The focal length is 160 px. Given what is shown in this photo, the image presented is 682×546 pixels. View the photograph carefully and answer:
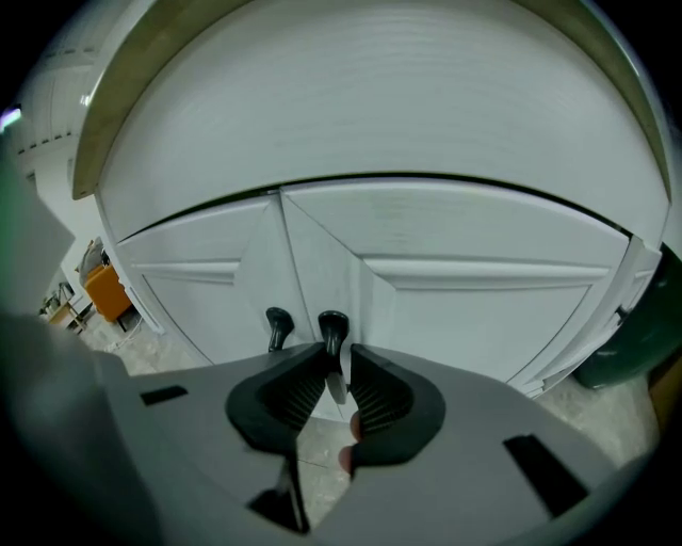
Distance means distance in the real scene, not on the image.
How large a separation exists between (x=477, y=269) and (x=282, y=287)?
0.113 meters

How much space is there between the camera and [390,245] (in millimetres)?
82

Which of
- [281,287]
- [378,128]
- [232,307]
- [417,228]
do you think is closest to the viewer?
[378,128]

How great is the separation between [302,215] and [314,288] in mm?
49

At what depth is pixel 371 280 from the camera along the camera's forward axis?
0.094 meters

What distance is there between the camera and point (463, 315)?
9.8 cm

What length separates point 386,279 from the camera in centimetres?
9.3

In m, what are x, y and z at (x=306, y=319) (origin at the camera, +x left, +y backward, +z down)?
(0.021, -0.098, 0.032)

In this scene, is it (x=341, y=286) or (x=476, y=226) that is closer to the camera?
(x=476, y=226)

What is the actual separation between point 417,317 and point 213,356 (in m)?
0.304

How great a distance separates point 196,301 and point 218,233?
97mm

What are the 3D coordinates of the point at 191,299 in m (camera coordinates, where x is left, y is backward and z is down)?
(0.143, -0.121, 0.029)

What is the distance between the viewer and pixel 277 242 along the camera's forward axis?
0.240 feet

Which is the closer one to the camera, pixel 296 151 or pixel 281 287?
pixel 296 151

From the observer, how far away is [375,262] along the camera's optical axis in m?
0.088

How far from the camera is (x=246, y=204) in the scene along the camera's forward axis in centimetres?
6.4

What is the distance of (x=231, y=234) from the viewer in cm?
7.3
